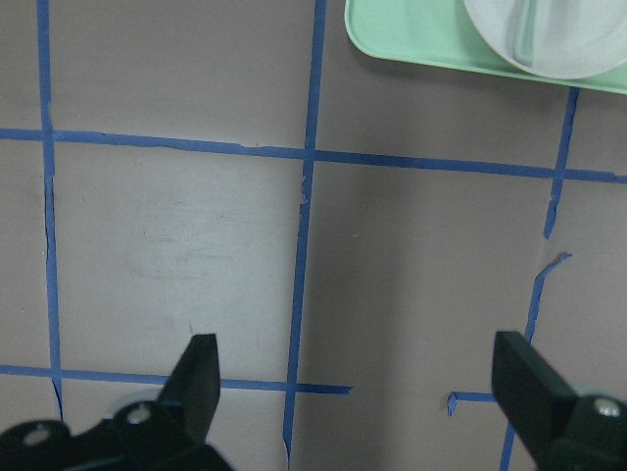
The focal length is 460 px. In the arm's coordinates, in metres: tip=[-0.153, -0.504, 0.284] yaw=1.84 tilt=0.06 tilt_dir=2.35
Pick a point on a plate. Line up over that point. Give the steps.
Plate: at (552, 38)
Where the gripper would land: (325, 222)
Gap right in the picture: about 0.202 m
Gap up in the picture: about 0.161 m
Picture right, in the arm's axes = (cos(yaw), sin(yaw)) = (cos(1.84), sin(1.84)) = (-0.266, 0.964)
Picture up, in the arm's axes = (-sin(yaw), cos(yaw)) = (-0.964, -0.266)
Move = gap right * picture right + gap up * picture up = 0.202 * (-0.266, 0.964) + 0.161 * (-0.964, -0.266) = (-0.209, 0.152) m
Target = tip + move = (-0.153, -0.504) + (-0.209, 0.152) = (-0.362, -0.352) m
Length of the move = sqrt((-0.209)^2 + 0.152^2) = 0.258 m
Lined up to begin with (within 0.02 m)? 0.258 >= 0.02, so no
